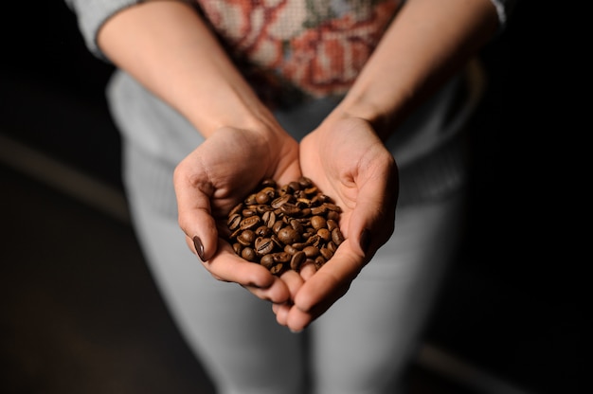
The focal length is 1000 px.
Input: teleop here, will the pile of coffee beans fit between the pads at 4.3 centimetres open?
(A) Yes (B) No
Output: (B) No
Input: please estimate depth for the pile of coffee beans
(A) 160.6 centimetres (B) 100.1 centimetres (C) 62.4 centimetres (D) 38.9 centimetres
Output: (C) 62.4 centimetres
